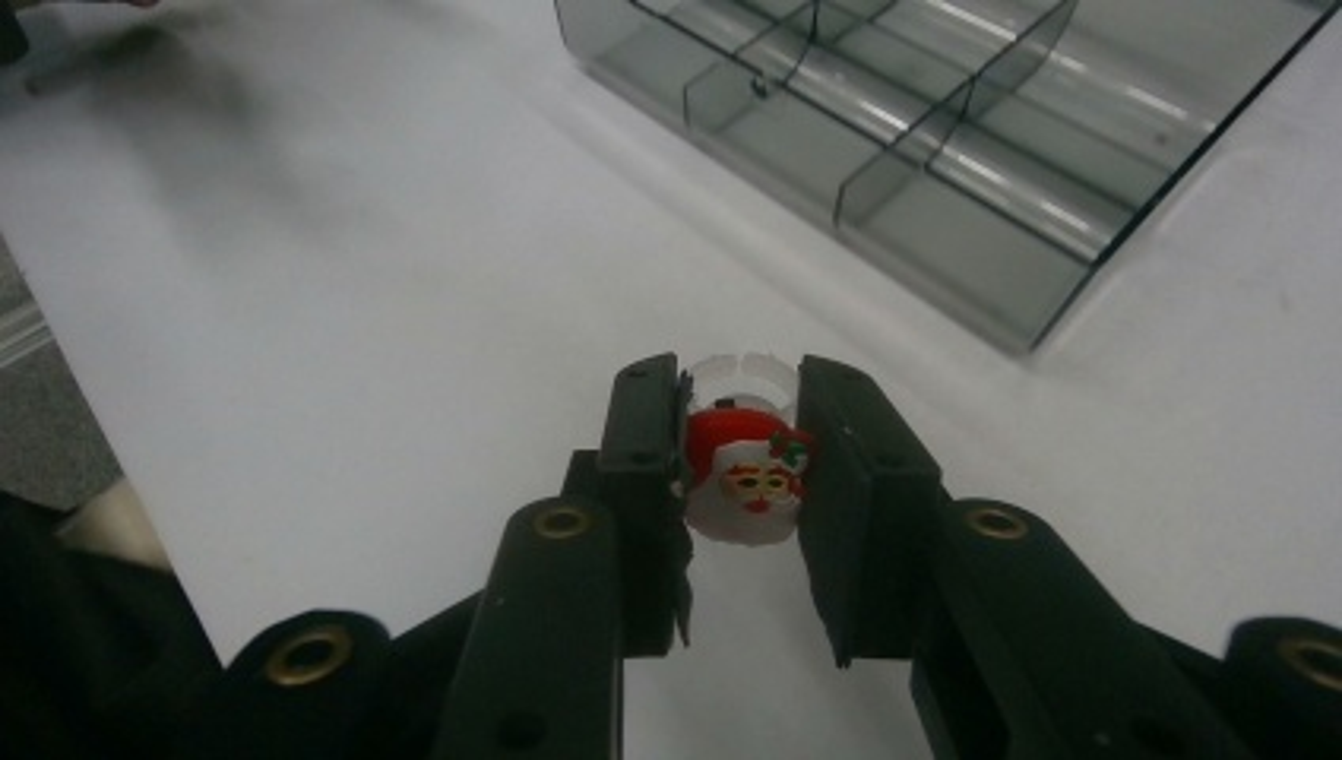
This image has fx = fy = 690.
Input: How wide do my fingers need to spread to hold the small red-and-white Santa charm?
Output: I'd put it at 0.016m.
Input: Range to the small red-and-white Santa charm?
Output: Depth: 0.086m.
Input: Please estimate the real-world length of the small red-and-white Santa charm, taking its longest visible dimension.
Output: Approximately 0.026m.
